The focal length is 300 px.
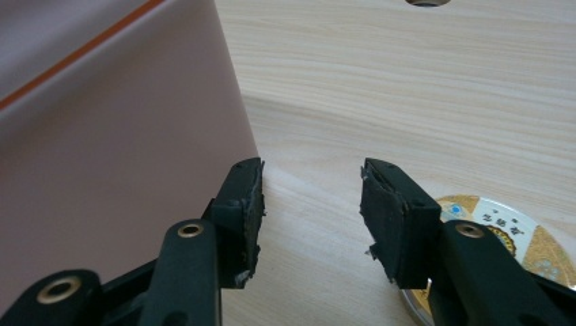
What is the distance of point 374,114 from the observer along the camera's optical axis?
0.225 metres

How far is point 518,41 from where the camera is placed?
25.8 centimetres

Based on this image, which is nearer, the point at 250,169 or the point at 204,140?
the point at 250,169

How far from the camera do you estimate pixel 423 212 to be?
0.070 meters

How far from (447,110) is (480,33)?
0.117 metres

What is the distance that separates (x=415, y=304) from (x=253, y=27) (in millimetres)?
314

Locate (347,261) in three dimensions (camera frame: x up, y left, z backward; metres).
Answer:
(-0.053, -0.032, -0.159)

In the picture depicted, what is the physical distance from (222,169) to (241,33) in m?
0.225

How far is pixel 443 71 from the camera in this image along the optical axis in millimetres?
246

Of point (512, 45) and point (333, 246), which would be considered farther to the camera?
point (512, 45)

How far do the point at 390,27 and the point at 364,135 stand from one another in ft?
0.505

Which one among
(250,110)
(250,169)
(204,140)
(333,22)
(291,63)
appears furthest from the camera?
(333,22)

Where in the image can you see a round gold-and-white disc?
[501, 230]

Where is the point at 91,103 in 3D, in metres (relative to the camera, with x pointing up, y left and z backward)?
(0.019, 0.063, -0.094)

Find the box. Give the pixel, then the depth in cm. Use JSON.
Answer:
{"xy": [116, 136], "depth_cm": 10.5}

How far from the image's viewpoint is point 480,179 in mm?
179

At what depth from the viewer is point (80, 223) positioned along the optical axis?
8.9cm

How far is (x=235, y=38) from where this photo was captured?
12.84 inches

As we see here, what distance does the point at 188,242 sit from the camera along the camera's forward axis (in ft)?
0.211
